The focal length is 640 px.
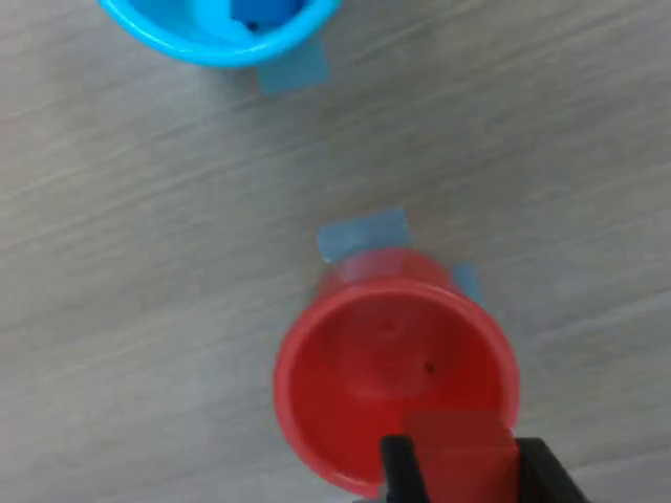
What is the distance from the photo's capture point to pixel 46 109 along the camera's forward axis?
0.299m

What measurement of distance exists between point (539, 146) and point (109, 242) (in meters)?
0.209

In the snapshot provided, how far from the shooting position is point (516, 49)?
0.281 m

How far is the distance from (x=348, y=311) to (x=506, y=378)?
87mm

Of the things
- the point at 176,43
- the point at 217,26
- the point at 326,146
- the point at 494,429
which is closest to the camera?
the point at 494,429

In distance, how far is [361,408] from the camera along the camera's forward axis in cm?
31.1

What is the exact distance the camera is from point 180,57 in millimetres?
218

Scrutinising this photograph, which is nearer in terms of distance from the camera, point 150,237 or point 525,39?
point 525,39

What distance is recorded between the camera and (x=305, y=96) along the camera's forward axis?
0.292 metres

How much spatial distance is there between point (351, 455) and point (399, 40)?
184 mm

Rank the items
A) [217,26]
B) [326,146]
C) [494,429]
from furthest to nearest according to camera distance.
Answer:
[326,146], [217,26], [494,429]

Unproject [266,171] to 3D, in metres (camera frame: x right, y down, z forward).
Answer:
(-0.032, -0.039, 0.303)

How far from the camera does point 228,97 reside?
29.4cm

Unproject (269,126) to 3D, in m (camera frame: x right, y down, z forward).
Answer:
(-0.030, -0.059, 0.296)

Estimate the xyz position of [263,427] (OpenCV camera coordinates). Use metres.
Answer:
(-0.038, 0.092, 0.342)

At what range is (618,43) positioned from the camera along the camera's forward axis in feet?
0.915

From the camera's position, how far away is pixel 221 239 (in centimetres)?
31.3

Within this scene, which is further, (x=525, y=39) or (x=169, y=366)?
(x=169, y=366)

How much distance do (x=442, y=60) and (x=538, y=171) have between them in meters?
0.067

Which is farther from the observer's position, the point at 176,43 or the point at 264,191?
the point at 264,191

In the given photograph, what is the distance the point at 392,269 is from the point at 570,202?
3.95 inches

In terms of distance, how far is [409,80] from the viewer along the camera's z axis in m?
0.287

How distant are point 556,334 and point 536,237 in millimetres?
52
